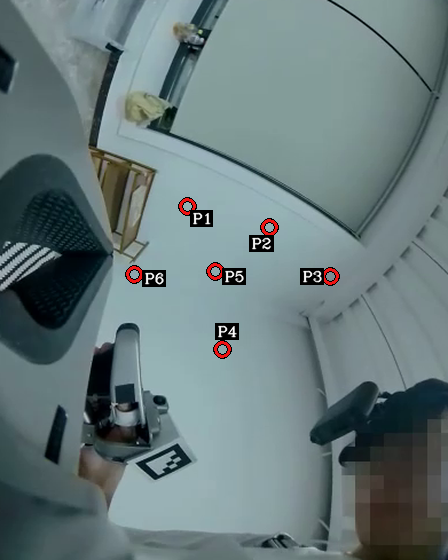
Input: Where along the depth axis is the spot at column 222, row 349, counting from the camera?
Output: 1.3 meters
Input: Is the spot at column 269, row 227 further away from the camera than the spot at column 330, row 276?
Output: No
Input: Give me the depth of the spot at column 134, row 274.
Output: 1.4 meters
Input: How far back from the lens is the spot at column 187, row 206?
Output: 1.3 meters
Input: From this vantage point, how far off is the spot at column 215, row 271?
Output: 1.7 meters
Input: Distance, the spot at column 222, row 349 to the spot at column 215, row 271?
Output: 0.7 meters
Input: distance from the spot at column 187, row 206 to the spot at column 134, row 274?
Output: 0.7 meters
